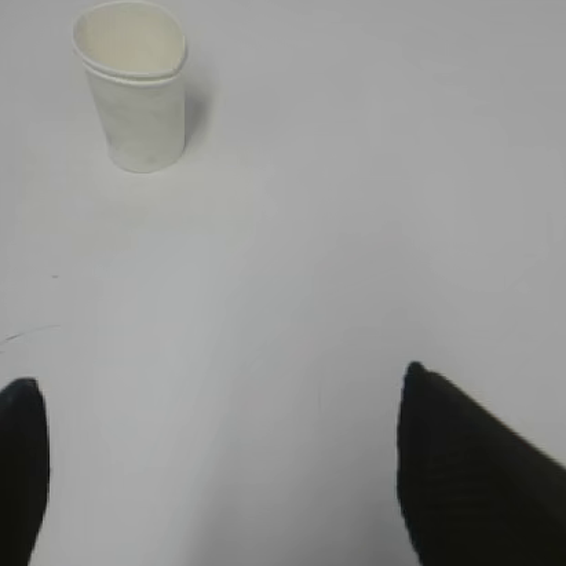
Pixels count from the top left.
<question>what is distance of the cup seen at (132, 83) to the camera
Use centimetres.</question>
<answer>Looks like 38.9 centimetres.</answer>
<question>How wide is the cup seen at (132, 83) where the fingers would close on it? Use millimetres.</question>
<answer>About 58 millimetres, judging by the image.</answer>
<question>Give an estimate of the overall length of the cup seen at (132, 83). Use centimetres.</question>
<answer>around 10.5 centimetres</answer>
